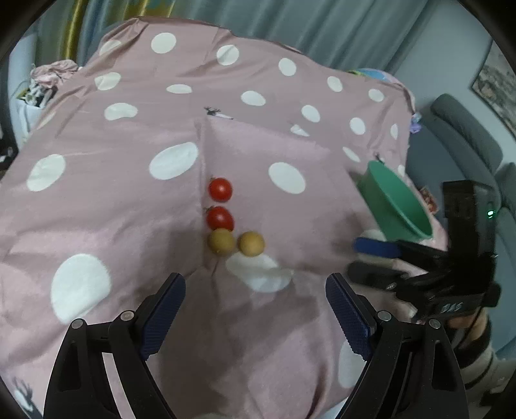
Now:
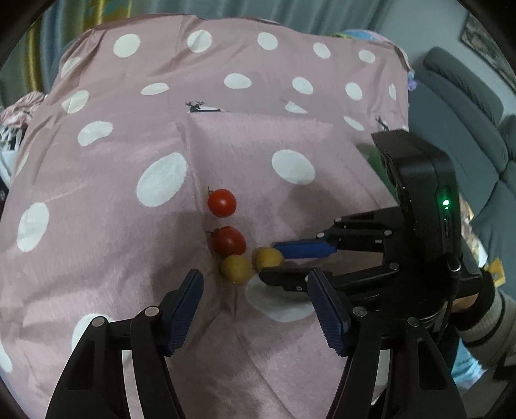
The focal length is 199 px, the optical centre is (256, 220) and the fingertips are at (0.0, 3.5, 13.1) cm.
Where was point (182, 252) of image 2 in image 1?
[178, 218]
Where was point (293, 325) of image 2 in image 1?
[265, 295]
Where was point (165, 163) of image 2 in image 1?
[179, 149]
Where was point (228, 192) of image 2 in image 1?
[228, 182]
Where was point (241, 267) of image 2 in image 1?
[227, 240]
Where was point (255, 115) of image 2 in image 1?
[263, 129]
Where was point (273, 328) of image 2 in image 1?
[247, 292]
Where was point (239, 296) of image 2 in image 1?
[220, 262]
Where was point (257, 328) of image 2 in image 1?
[231, 288]
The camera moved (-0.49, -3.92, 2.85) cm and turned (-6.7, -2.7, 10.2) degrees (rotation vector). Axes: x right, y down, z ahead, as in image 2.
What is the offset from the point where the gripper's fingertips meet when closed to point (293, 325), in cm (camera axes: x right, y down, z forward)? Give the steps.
Same point in image 1: (265, 295)
Lens distortion: too large to triangulate
Depth by eye ≈ 13.7 cm
Right of the camera ≈ 2.9 cm
Down from the camera ≈ 8.2 cm
Offset = (right, down, depth) - fingertips = (2.9, 8.2, 13.7) - (0.0, 3.5, 13.1) = (2.9, 4.7, 0.6) cm
Would the fingertips close on that exact spot? no
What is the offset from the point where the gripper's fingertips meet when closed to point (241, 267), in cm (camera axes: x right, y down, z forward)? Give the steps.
Same point in image 1: (227, 240)
Lens distortion: small
Without the rotation = (227, 240) rotated by (6.7, 2.7, -10.2) degrees = (239, 221)
Parallax in y = 221 - 267 = -46 px
Pixels from centre = 221 - 220 = 1 px
Depth = (focal length * move down - pixels from centre * move ahead) / parallax = (199 * (-3.92) - 1 * 2.85) / (-46) = (-780.08 - 2.85) / (-46) = -782.93 / (-46) = 17.0 cm
Right of the camera ≈ -1.2 cm
Down from the camera ≈ 4.2 cm
Offset = (right, down, depth) - fingertips = (-1.2, 4.2, 17.0) - (0.0, 3.5, 13.1) = (-1.2, 0.7, 3.9) cm
Would the fingertips close on that exact spot? no
